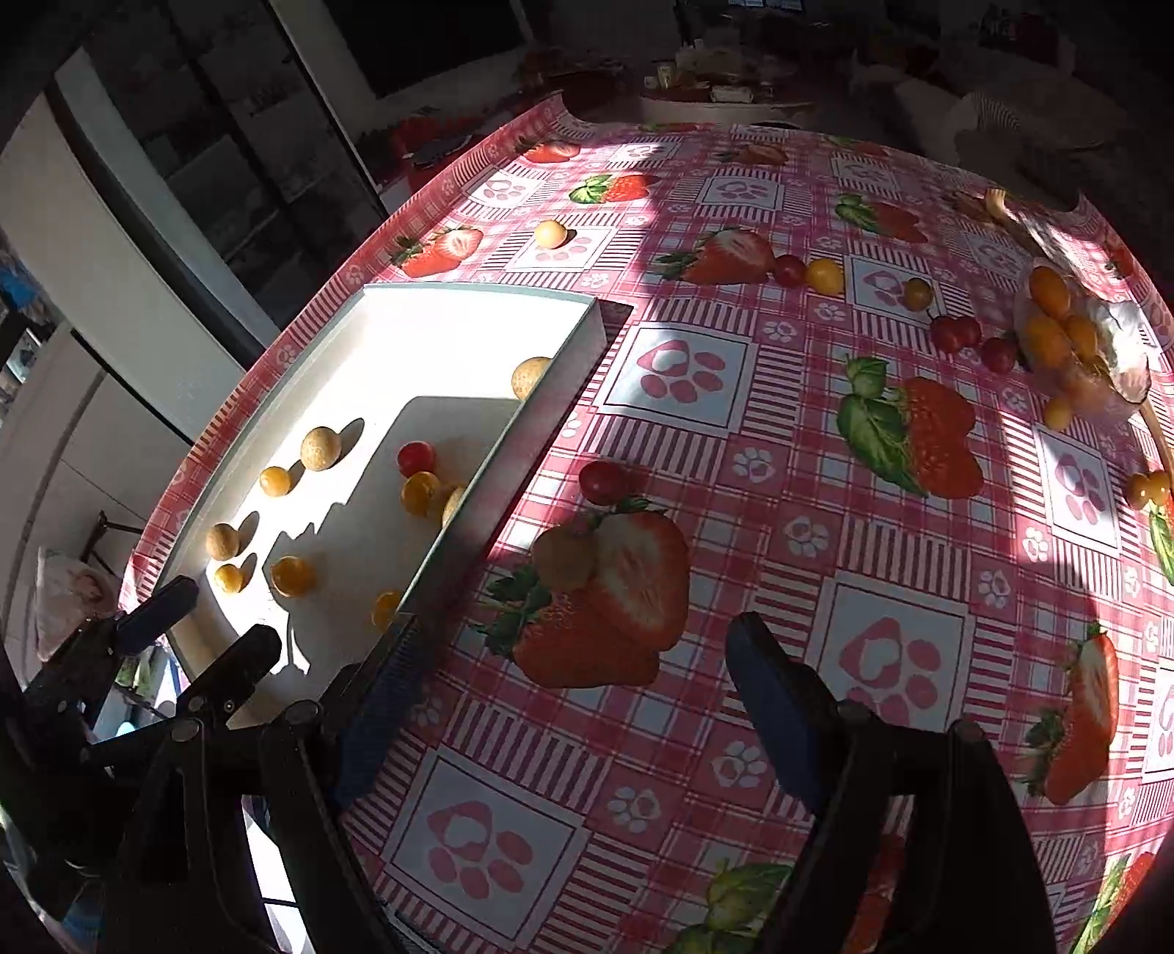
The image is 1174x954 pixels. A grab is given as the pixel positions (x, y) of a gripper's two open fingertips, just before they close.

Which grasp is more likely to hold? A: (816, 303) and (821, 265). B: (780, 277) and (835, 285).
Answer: A

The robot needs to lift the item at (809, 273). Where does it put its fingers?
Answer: [[764, 271], [851, 288]]

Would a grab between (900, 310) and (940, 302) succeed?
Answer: Yes

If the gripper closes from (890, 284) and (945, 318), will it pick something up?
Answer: Yes

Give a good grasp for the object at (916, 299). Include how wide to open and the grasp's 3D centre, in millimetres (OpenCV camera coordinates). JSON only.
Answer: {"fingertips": [[889, 310], [938, 294]], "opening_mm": 58, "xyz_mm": [215, -127, 205]}

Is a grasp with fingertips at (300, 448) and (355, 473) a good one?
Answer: Yes

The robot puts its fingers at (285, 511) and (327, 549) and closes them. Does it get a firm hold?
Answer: No

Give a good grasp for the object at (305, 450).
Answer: [[307, 500], [355, 418]]

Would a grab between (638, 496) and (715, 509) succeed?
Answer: No

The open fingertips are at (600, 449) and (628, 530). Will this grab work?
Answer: Yes

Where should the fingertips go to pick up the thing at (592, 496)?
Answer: [[580, 519], [628, 462]]

